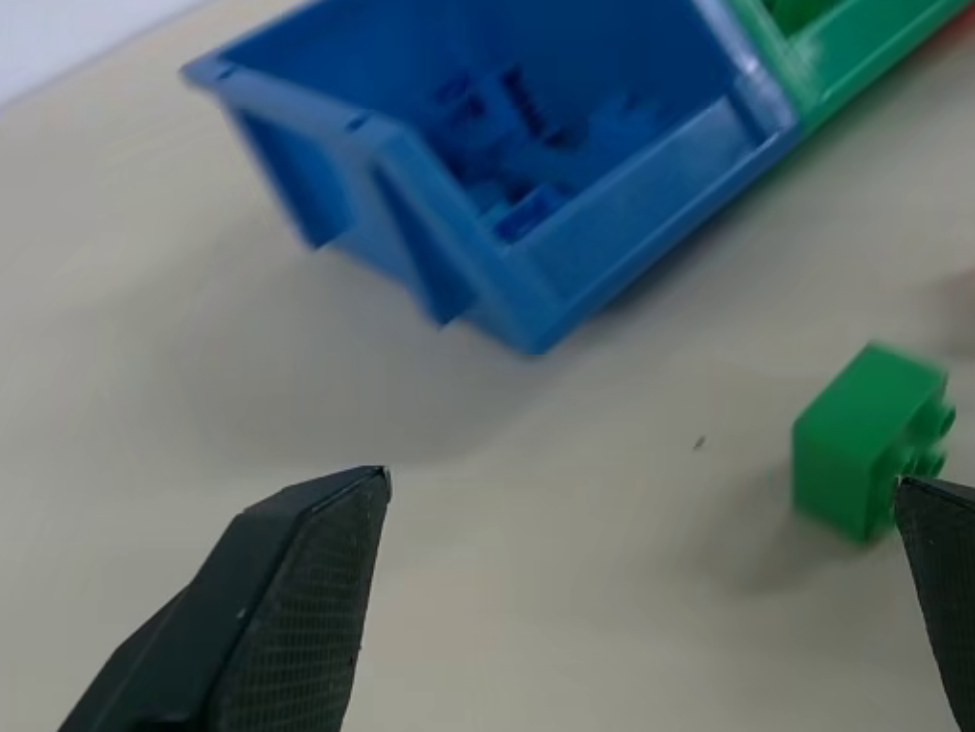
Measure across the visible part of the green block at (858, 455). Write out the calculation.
True span ≈ 4.4 cm
Endpoints: (808, 514), (935, 366)
Span in the image = √((935 − 808)² + (514 − 366)²) = 195 px
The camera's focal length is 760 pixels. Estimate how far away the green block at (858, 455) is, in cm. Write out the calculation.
Depth = focal length × true span ÷ span in the image = 760 × 4.4 ÷ 195 = 17.1 cm
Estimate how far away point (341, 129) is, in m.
0.20
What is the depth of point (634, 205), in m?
0.22
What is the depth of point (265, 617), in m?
0.07
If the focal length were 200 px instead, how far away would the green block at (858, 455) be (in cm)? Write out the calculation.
Depth = focal length × true span ÷ span in the image = 200 × 4.4 ÷ 195 = 4.5 cm
